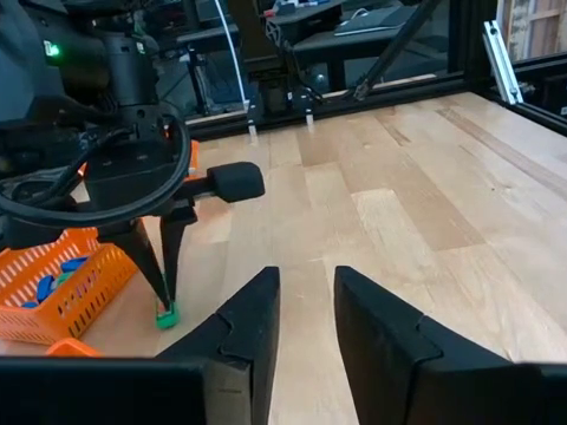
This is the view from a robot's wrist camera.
Question: Quick one: how much further out is the surface at [462, 236] than the surface at [512, 312] (centimetres)?
Answer: 8.2

Question: Find the distance between the surface at [230, 246] and the camera. Answer in centimetres.
Answer: 40.2

Question: Estimate the distance from the camera to the surface at [286, 401]. Answer in centimetres.
Answer: 23.9

Question: Estimate depth: the surface at [516, 300]. Answer in centimetres.
Answer: 28.0

Question: Can you measure the surface at [462, 236] to the surface at [512, 312] (centimetres)?
Answer: 9.5

Question: Depth estimate for the surface at [325, 71], please. Answer in centimetres.
Answer: 121.9

Question: What distance is the surface at [551, 70] from the camera at (centimetres)?
Answer: 70.2

Question: how far is it the surface at [325, 71] to the surface at [516, 300]
Answer in centimetres.
Answer: 106.9

